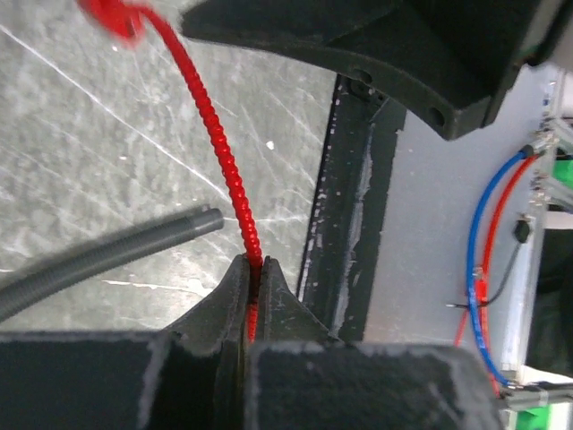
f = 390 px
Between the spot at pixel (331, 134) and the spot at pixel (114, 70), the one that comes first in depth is the spot at pixel (114, 70).
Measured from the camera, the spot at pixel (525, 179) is 29.4in away.
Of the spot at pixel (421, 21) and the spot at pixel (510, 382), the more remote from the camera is the spot at pixel (510, 382).
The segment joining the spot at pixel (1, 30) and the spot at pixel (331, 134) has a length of 13.6in.
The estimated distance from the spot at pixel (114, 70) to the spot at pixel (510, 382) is 32.6in.
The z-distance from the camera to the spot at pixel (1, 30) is 11.9in.
